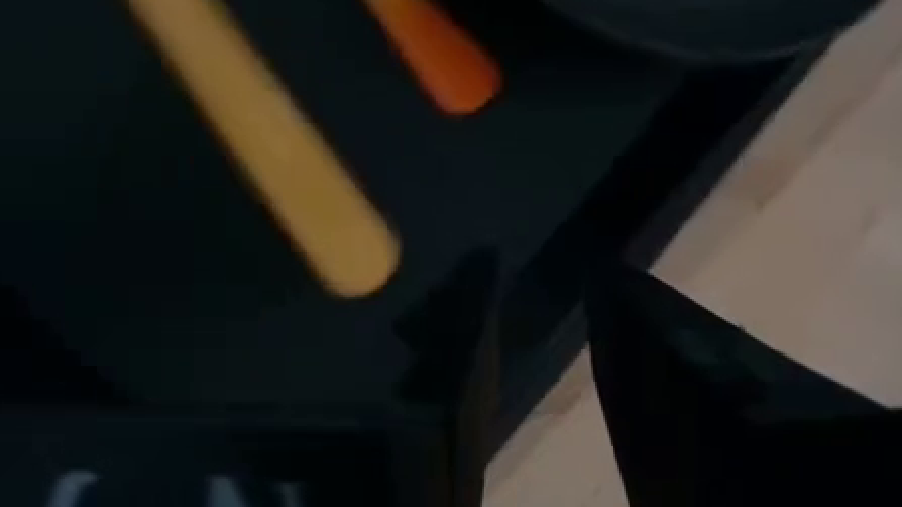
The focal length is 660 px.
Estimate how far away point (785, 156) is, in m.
0.253
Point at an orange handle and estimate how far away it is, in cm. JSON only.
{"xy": [329, 221], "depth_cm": 16.5}
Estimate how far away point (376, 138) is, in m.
0.172
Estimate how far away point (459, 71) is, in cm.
18.2
